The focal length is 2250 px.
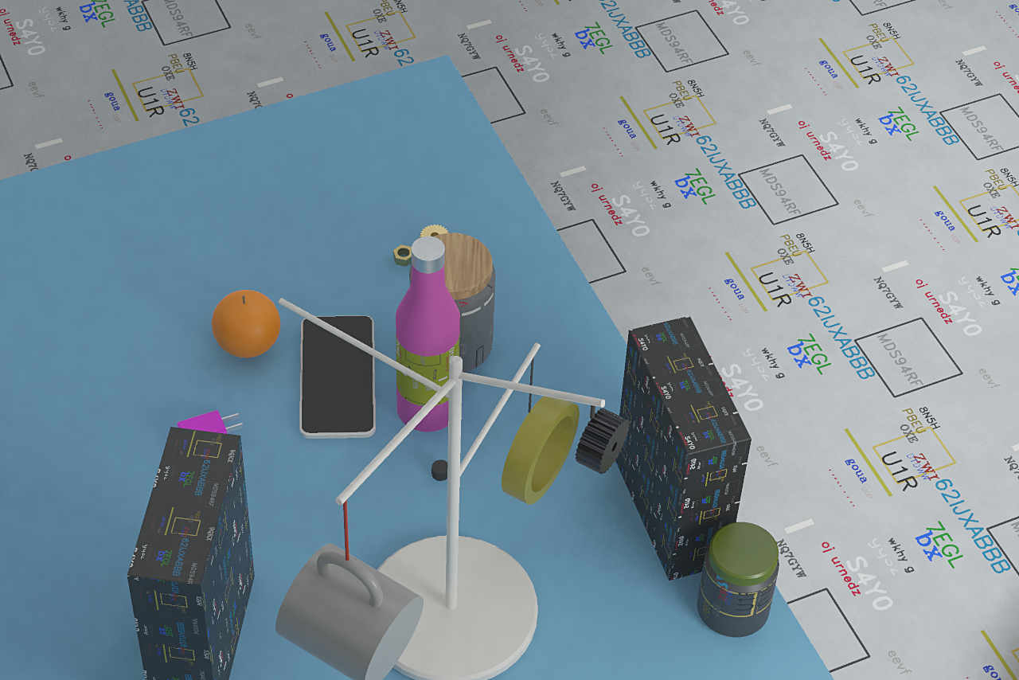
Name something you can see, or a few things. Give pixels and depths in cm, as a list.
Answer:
- gear [602, 440]: 171.7 cm
- phone [337, 380]: 220.9 cm

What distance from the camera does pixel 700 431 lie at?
1.95 meters

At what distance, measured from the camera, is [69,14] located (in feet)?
12.59

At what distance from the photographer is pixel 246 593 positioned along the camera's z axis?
2.03 m

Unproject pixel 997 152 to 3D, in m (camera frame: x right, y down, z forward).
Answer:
(0.802, -0.308, 3.693)

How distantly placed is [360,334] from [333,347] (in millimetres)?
32

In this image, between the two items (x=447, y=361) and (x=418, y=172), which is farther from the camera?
(x=418, y=172)

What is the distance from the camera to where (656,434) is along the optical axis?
6.593 ft

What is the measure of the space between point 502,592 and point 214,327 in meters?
0.40

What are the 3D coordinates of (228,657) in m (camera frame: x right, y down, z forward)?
(-0.248, 0.279, 1.977)

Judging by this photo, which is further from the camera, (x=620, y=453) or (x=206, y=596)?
(x=620, y=453)

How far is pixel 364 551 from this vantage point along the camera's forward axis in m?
2.09

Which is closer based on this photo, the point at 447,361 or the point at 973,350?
the point at 447,361

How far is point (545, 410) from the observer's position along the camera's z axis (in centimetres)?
200.2

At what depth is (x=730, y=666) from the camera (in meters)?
2.02

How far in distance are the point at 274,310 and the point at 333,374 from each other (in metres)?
0.09

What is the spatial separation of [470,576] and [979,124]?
6.397ft

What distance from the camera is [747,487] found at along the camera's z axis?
3.24 meters
